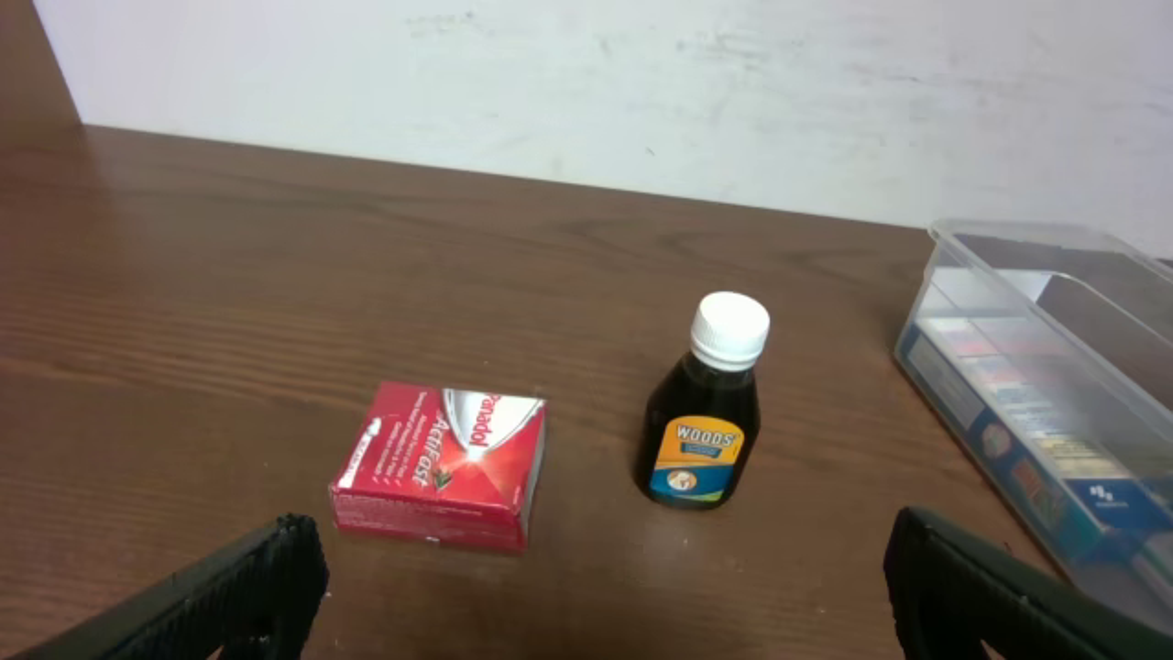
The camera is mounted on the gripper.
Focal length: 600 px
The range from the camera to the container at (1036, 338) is 31.8 centimetres.
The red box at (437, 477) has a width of 8.3 centimetres.
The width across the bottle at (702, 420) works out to 4.6 centimetres.
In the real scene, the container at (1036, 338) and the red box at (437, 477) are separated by 31.9 centimetres, point to point.
